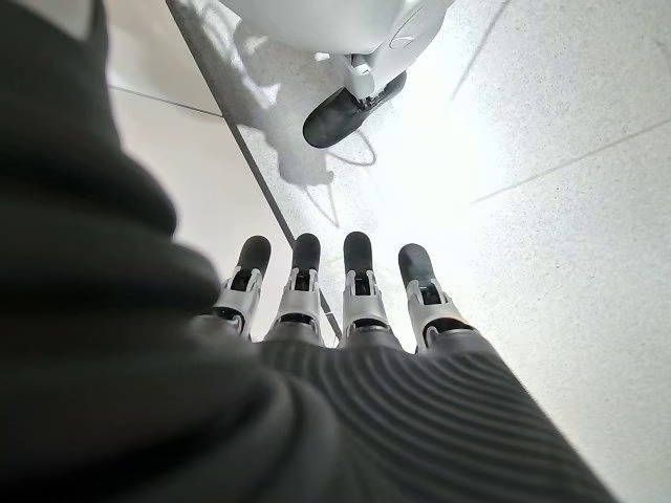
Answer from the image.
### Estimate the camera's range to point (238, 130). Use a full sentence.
Point (238, 130) appears at a camera distance of 21.2 inches.

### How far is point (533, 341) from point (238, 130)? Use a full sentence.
Between point (533, 341) and point (238, 130), the distance is 24.9 inches.

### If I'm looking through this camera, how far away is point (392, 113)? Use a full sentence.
Along the camera's viewing axis, point (392, 113) is 19.6 inches out.

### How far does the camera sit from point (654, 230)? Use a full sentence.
Point (654, 230) sits 18.8 inches from the camera.

